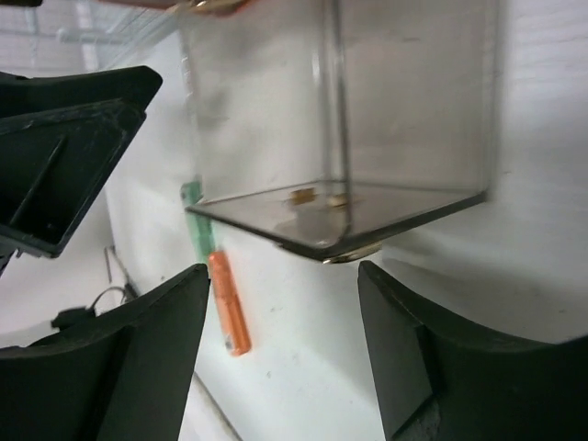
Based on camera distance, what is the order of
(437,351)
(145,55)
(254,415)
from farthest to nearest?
(145,55) → (254,415) → (437,351)

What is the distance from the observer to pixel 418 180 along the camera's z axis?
13.3cm

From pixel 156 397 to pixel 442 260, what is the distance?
102 millimetres

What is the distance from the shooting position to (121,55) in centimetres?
44.6

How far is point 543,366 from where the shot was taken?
4.2 cm

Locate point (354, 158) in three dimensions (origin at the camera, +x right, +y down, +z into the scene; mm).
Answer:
(25, -28, 158)

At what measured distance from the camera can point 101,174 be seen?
177mm

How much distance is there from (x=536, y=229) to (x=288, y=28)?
142 millimetres

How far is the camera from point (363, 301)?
0.137 metres

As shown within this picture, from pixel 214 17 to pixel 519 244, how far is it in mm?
227

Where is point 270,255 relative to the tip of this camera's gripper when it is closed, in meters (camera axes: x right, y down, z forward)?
(-0.011, 0.002, 0.086)

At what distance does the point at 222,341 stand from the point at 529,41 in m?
0.321

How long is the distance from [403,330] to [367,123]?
0.091 meters

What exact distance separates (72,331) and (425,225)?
11.5cm

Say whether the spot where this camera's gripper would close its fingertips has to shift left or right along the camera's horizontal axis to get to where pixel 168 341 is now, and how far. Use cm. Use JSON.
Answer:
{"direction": "left", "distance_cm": 3.1}

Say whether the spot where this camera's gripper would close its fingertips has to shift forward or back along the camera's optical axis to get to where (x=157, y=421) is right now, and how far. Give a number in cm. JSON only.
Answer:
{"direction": "back", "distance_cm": 5.6}

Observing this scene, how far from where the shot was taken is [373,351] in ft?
0.400

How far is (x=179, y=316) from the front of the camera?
11.1 centimetres

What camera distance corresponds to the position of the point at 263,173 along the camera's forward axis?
0.224 metres

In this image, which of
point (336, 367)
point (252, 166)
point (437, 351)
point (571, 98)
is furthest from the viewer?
point (252, 166)

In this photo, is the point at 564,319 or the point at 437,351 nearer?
the point at 437,351

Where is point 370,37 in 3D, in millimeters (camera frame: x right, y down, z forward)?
(29, -72, 139)

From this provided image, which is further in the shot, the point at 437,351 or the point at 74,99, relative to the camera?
the point at 74,99

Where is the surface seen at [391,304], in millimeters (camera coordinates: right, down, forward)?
(26, 22, 97)

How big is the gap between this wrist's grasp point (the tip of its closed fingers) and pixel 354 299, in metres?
0.046

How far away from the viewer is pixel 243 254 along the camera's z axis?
0.879 feet

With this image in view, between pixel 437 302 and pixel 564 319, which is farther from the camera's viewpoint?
pixel 437 302
